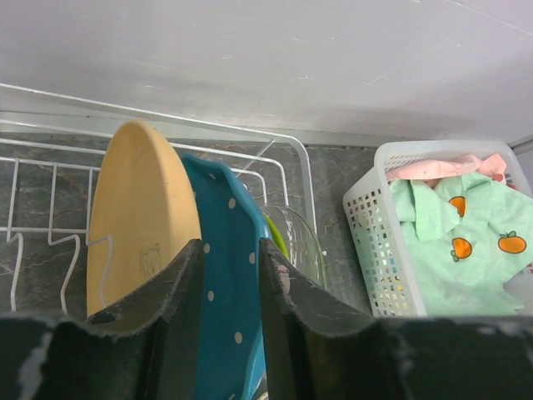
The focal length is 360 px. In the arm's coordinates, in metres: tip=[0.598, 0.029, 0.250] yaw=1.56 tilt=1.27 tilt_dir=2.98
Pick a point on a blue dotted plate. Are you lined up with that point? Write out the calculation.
Blue dotted plate: pixel (232, 221)
Going straight down, the gripper lands at: (126, 296)
Error right in the picture ≈ 0.034 m
Error up in the picture ≈ 0.033 m
Picture right, in the arm's axes = (cos(yaw), sin(yaw)) = (cos(1.56), sin(1.56)) = (0.011, 1.000)
Picture up, in the arm's axes = (-sin(yaw), cos(yaw)) = (-1.000, 0.011)
Move = error right * picture right + error up * picture up = 0.034 * (0.011, 1.000) + 0.033 * (-1.000, 0.011) = (-0.033, 0.034) m
New position = tip + move = (0.598, 0.029) + (-0.033, 0.034) = (0.565, 0.063) m
Length of the move = sqrt((-0.033)^2 + 0.034^2) = 0.047 m
Lined up (within 0.02 m)? 0.047 >= 0.02, so no
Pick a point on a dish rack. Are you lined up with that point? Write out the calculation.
Dish rack: pixel (85, 170)
Going straight down, the gripper lands at: (126, 296)
Error right in the picture ≈ -0.053 m
Error up in the picture ≈ 0.119 m
Picture right, in the arm's axes = (cos(yaw), sin(yaw)) = (cos(1.56), sin(1.56)) = (0.011, 1.000)
Picture up, in the arm's axes = (-sin(yaw), cos(yaw)) = (-1.000, 0.011)
Move = error right * picture right + error up * picture up = -0.053 * (0.011, 1.000) + 0.119 * (-1.000, 0.011) = (-0.120, -0.052) m
New position = tip + move = (0.598, 0.029) + (-0.120, -0.052) = (0.478, -0.023) m
Length of the move = sqrt((-0.120)^2 + (-0.052)^2) = 0.131 m
Lined up (within 0.02 m)? 0.131 >= 0.02, so no
